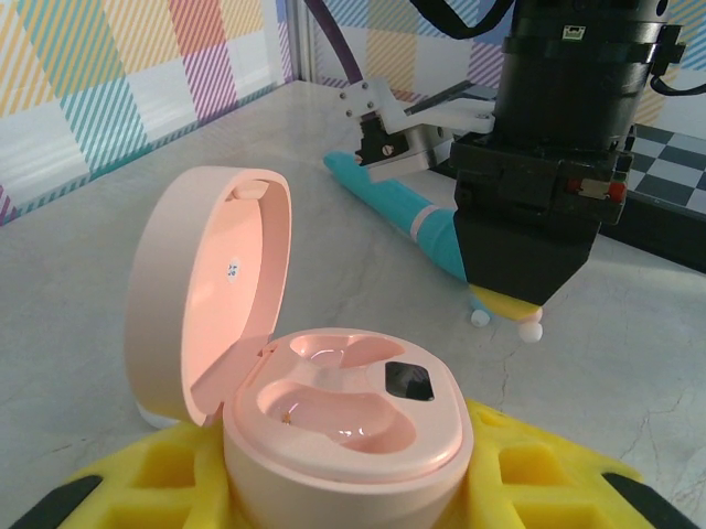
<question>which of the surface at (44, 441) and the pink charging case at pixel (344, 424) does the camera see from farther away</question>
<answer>the surface at (44, 441)</answer>
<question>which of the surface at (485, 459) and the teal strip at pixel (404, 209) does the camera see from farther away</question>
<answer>the teal strip at pixel (404, 209)</answer>
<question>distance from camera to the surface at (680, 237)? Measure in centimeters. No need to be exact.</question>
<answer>about 35 centimeters</answer>
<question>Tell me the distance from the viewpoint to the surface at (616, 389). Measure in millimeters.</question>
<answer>about 270 millimeters</answer>
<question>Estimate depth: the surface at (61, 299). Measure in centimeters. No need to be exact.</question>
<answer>about 34 centimeters</answer>
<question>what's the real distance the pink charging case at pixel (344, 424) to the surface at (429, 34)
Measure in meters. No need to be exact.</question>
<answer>about 0.71 meters</answer>
